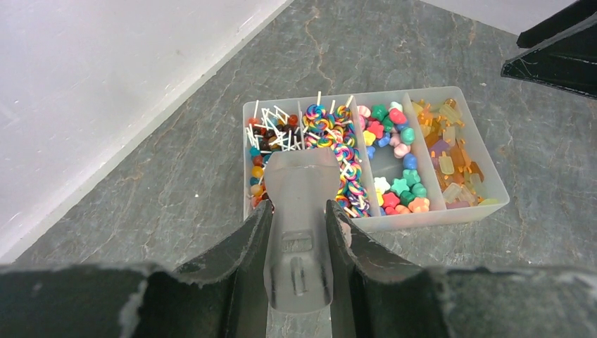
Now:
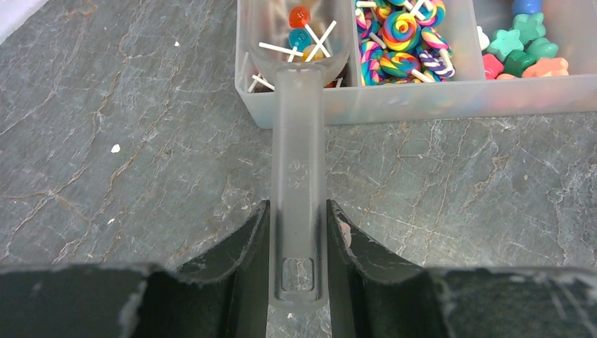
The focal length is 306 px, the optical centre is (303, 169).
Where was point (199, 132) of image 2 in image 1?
hidden
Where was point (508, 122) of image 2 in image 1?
[405, 231]
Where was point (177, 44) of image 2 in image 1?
[196, 195]
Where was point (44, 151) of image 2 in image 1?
hidden
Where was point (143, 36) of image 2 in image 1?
[174, 192]
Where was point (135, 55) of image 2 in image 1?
[169, 205]
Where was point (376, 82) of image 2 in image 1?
hidden
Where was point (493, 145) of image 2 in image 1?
[398, 246]
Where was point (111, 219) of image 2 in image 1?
hidden
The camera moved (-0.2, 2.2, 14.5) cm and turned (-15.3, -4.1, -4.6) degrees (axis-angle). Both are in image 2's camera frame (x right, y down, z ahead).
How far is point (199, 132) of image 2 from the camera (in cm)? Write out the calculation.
Same point in image 1: hidden, so can't triangulate
Depth ≈ 23.2 cm
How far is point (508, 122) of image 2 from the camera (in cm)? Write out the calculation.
Same point in image 1: (405, 231)
Lens distortion: small
Corrected for the turn = (405, 231) rotated by (15.3, 4.1, 4.6) degrees = (425, 158)
Disparity in x = 425 − 508 = -83 px
Pixels from centre = 425 − 303 = 122 px
Depth = (focal length × move right − pixels from centre × move ahead) / disparity = (306 × (-0.2) − 122 × 14.5) / (-83) = (-61.2 − 1769) / (-83) = -1830.2 / (-83) = 22.1 cm
